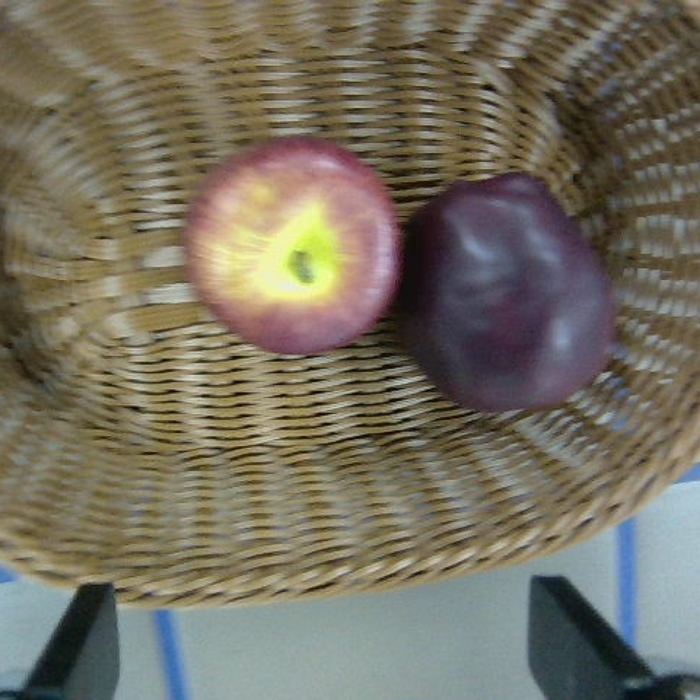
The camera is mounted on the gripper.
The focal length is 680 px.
To bring the fingertips to the red apple at pixel (292,236), the gripper must move 0.4 centimetres to the left, 8.7 centimetres up and 6.8 centimetres forward.
